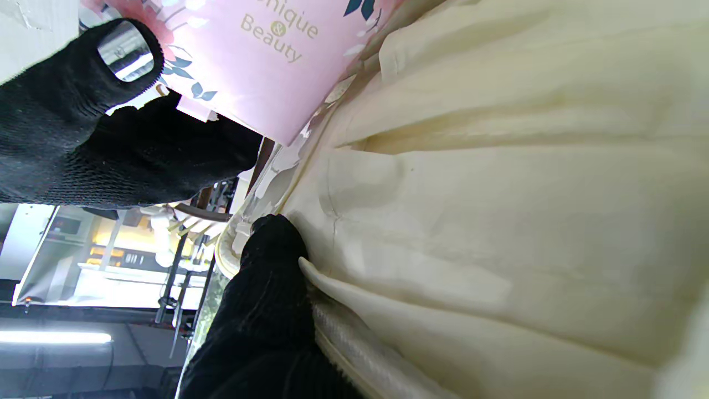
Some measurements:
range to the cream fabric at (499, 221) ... 0.066 metres
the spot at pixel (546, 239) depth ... 0.060 metres
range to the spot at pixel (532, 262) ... 0.061 metres
